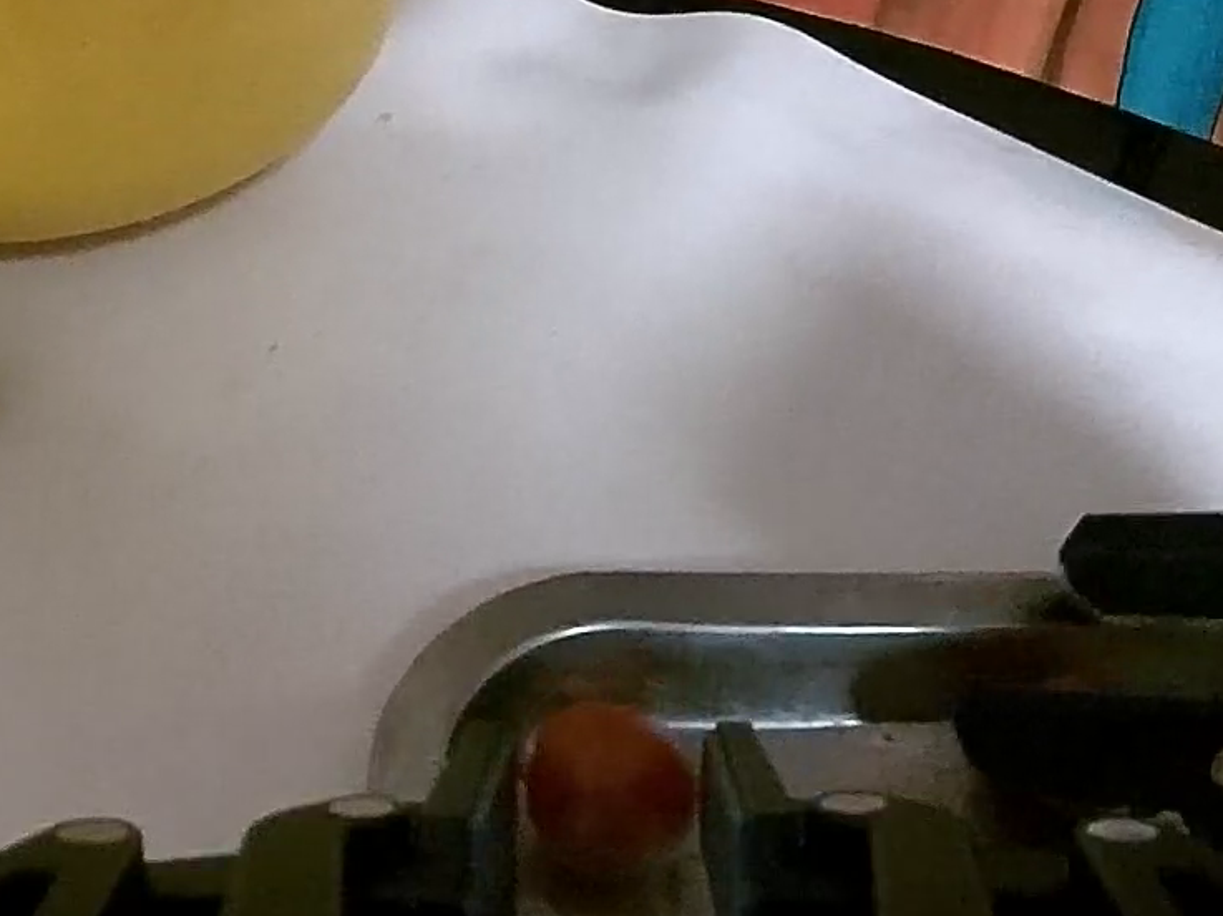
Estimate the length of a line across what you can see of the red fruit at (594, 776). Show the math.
Physical size ≈ 2.2 cm
Opposite edges: (550, 717), (655, 858)
Apparent size = √((655 − 550)² + (858 − 717)²) = 176 px
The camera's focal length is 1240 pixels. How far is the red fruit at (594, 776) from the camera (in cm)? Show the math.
Distance = focal length × physical size ÷ apparent size = 1240 × 2.2 ÷ 176 = 15.5 cm
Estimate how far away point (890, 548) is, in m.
0.234
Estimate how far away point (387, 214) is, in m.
0.274
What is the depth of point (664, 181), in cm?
30.3
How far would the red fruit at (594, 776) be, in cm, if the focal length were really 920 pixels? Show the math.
Distance = focal length × physical size ÷ apparent size = 920 × 2.2 ÷ 176 = 11.5 cm
